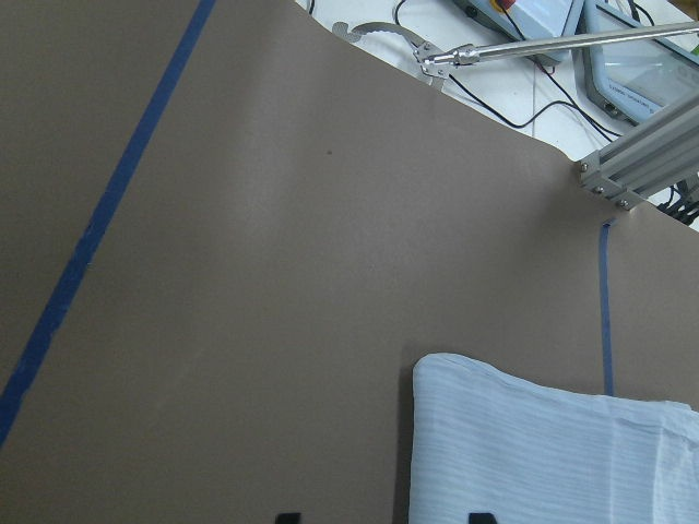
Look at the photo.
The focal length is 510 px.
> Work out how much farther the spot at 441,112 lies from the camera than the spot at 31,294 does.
7.3 in
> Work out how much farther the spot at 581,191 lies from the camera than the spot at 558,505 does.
5.5 in
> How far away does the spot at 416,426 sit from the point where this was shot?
12.9 in
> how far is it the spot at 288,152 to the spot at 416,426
8.1 in
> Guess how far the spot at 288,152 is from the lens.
14.3 in
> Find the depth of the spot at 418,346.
13.8 in
